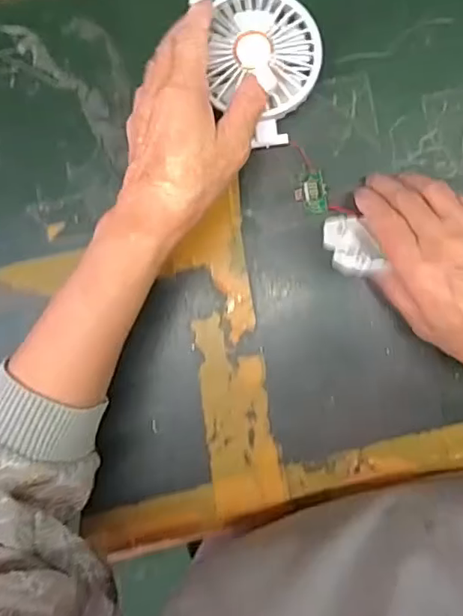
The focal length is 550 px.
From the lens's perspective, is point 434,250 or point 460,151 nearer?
point 434,250

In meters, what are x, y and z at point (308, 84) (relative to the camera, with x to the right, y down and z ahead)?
(0.052, -0.151, 0.339)

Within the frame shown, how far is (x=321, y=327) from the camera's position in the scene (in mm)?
390

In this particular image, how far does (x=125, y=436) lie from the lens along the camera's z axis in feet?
1.343

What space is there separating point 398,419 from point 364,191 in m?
0.158

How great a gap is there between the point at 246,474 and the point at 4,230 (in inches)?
9.28

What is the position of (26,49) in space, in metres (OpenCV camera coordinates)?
(-0.149, -0.193, 0.399)

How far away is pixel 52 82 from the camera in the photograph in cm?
39.9

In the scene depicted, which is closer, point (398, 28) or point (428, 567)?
point (428, 567)

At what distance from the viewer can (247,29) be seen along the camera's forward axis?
33.3 cm

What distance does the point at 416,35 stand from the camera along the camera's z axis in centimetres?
35.8

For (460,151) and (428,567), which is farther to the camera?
(460,151)

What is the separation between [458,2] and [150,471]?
39.9 centimetres

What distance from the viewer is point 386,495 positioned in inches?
13.82

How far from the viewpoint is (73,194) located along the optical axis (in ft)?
1.332

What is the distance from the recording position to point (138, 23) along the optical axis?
38.6 cm

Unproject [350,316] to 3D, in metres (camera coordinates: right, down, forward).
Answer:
(0.086, 0.003, 0.387)

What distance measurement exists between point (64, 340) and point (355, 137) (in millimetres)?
229

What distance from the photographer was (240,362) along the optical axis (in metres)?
0.399

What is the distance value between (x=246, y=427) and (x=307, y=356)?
0.061 m

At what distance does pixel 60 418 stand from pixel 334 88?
0.271 m
